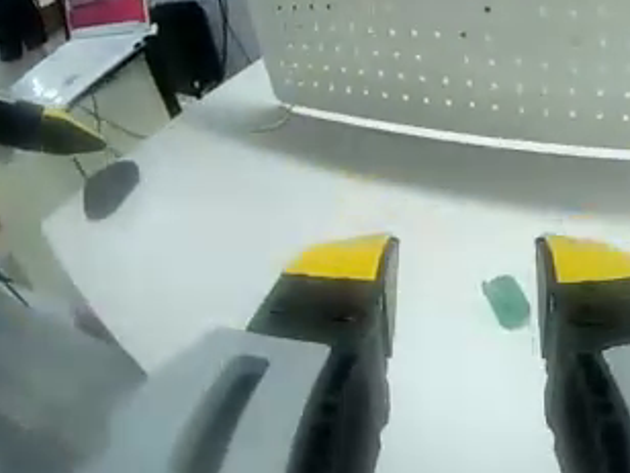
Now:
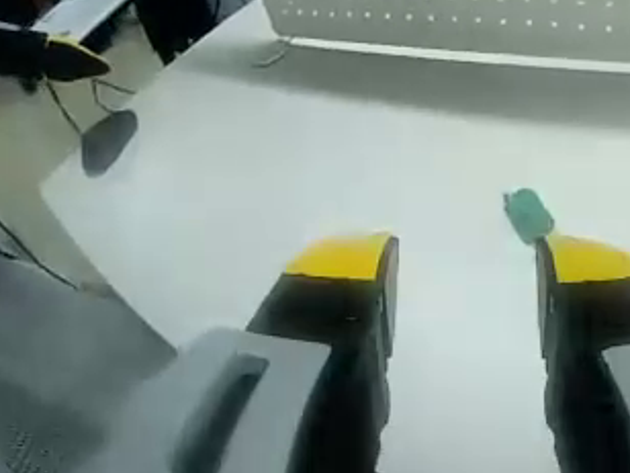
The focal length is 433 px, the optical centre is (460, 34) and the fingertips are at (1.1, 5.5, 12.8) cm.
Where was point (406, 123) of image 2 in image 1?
[404, 199]
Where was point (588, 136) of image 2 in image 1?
[576, 221]
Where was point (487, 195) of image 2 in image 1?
[475, 279]
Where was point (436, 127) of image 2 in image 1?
[429, 207]
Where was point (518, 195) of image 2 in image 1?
[499, 282]
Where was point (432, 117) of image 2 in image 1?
[426, 196]
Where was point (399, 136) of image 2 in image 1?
[398, 210]
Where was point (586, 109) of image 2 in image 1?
[580, 194]
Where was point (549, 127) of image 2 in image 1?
[538, 211]
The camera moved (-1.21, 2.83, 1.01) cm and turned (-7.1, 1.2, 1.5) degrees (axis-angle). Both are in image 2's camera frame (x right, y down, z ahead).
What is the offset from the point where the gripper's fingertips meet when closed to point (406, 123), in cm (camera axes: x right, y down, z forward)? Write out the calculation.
In image 1: (404, 199)
Lens distortion: too large to triangulate
Depth ~ 38.6 cm
Right of the camera ~ -5.0 cm
Down from the camera ~ 8.2 cm
Offset = (right, down, depth) - fingertips = (-5.0, 8.2, 38.6) - (1.1, 5.5, 12.8) = (-6.1, 2.7, 25.8) cm
Between the fingers? no
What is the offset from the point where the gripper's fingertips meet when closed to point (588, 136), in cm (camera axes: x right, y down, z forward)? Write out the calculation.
In image 1: (576, 221)
Lens distortion: too large to triangulate
Depth ~ 33.8 cm
Right of the camera ~ 10.4 cm
Down from the camera ~ 8.4 cm
Offset = (right, down, depth) - fingertips = (10.4, 8.4, 33.8) - (1.1, 5.5, 12.8) = (9.3, 2.9, 21.0) cm
Between the fingers? no
